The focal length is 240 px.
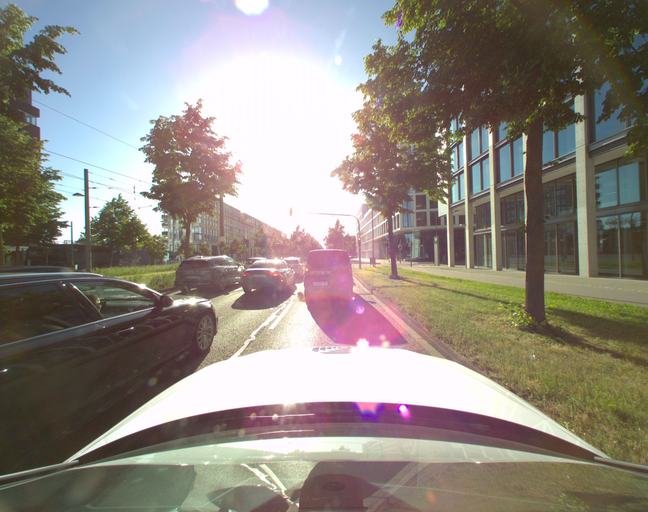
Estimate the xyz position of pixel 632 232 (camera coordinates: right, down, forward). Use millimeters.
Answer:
(16668, -1180, 13305)

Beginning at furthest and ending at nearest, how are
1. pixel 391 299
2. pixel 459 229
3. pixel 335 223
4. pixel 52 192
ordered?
pixel 335 223 > pixel 459 229 > pixel 52 192 > pixel 391 299

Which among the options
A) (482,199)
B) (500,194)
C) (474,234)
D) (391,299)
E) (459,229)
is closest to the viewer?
(391,299)

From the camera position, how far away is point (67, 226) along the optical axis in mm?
26632

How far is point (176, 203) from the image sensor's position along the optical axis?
12.6 metres

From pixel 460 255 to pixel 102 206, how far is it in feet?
206

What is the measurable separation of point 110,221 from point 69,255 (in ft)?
20.1

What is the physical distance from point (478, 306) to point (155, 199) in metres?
15.3

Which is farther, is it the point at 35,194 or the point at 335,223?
the point at 335,223

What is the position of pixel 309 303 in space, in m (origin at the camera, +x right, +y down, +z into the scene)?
(-0.61, 1.59, 8.01)

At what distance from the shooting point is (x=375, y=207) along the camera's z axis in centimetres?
1502

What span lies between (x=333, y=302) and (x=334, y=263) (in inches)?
52.7

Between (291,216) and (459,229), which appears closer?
(291,216)

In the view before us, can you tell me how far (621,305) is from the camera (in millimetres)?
6708

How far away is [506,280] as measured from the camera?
1369 centimetres

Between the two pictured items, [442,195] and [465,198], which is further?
[465,198]

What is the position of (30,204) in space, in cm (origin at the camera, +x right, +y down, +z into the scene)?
(-1877, -311, 1526)

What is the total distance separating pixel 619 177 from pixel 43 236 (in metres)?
49.0

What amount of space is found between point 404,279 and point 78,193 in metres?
26.2

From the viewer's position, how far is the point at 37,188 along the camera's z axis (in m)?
15.0

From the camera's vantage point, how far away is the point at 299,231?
6921 centimetres

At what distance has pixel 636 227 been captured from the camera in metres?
13.1

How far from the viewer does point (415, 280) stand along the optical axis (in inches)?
511
